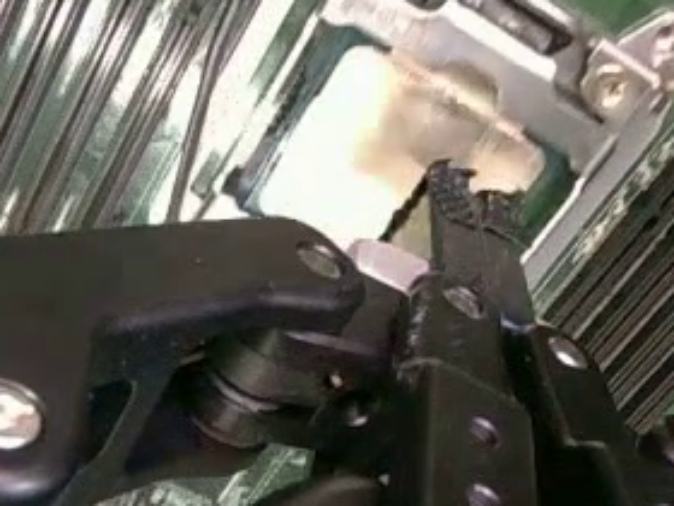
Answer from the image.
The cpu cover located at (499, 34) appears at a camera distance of 0.167 m.
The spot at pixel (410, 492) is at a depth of 0.079 m.
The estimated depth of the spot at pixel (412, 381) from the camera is 0.098 m.
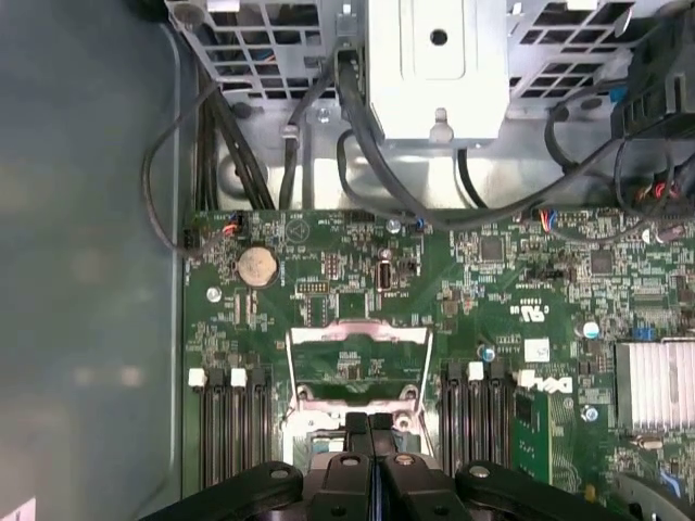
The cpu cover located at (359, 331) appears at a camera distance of 0.216 m.
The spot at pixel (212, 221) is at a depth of 0.228 m.
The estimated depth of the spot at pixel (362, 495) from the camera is 0.095 m.
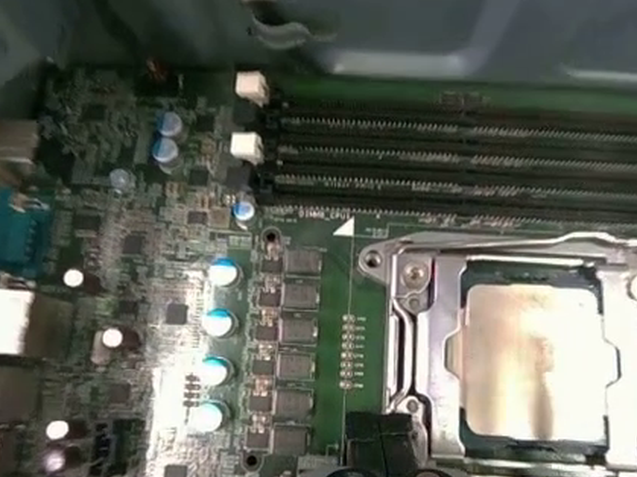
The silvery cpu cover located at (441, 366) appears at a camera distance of 0.174 m.
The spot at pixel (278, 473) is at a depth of 0.174 m.
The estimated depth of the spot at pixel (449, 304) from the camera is 0.178 m.
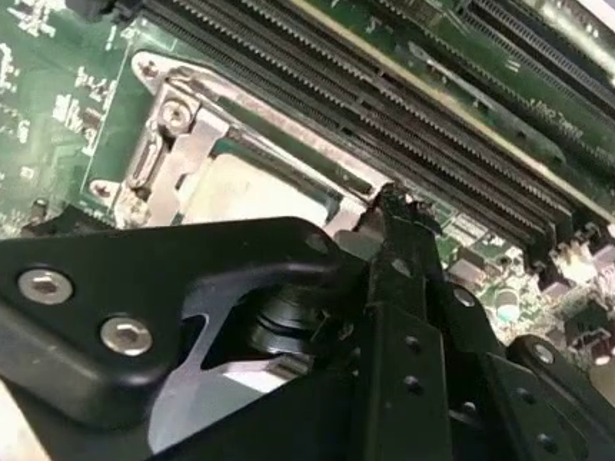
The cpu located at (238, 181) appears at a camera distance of 0.177 m.
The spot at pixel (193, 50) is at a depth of 0.159 m.
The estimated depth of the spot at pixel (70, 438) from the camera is 0.068 m.
